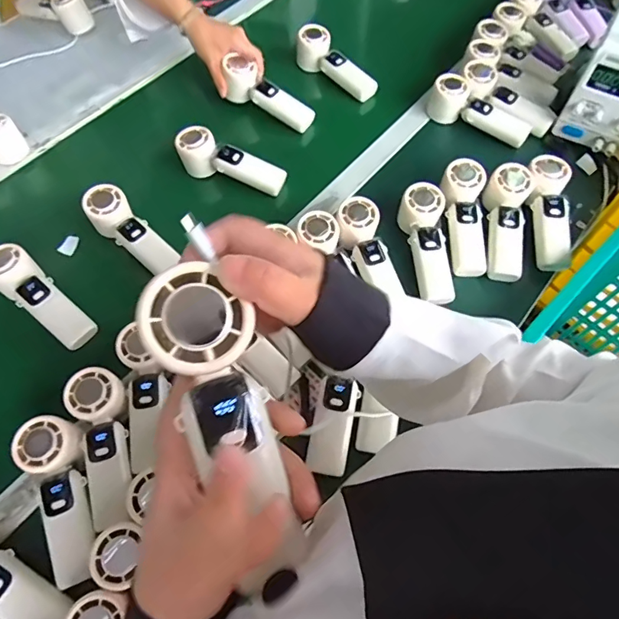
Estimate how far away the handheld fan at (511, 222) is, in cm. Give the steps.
Endpoints: (512, 162), (496, 281)
True span ≈ 16.8 cm
Apparent span = √((512 − 496)² + (281 − 162)²) = 120 px
Focal length ≈ 460 px
Distance from the camera = focal length × true span / apparent span = 460 × 16.8 / 120 = 64.4 cm
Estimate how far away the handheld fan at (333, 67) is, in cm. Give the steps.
Endpoints: (298, 30), (366, 102)
True span ≈ 16.9 cm
Apparent span = √((366 − 298)² + (102 − 30)²) = 99 px
Distance from the camera = focal length × true span / apparent span = 460 × 16.9 / 99 = 78.5 cm
